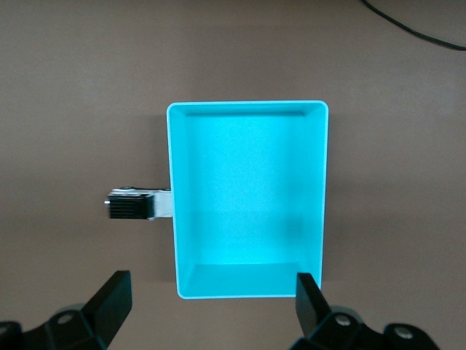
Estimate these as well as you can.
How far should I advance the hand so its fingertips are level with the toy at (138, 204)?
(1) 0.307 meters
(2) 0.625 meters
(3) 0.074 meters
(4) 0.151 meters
1
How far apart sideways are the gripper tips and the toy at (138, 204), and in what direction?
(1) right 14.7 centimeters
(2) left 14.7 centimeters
2
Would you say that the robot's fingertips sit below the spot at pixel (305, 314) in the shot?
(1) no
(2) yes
1
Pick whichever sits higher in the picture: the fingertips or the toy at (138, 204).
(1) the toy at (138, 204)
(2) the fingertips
1
